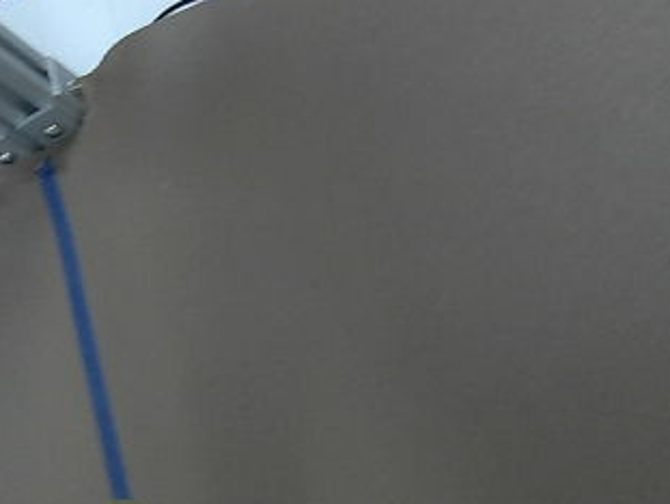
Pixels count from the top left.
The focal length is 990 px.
The depth of the spot at 95,26 is seventy centimetres.
Going straight from the spot at 582,255 to the spot at 95,26 covers forty-three centimetres.
The spot at 388,227 appears at a camera distance of forty-four centimetres.
Of the two, the spot at 541,7 and the spot at 524,451, the farther is the spot at 541,7.
The spot at 343,194 sits forty-five centimetres from the camera.
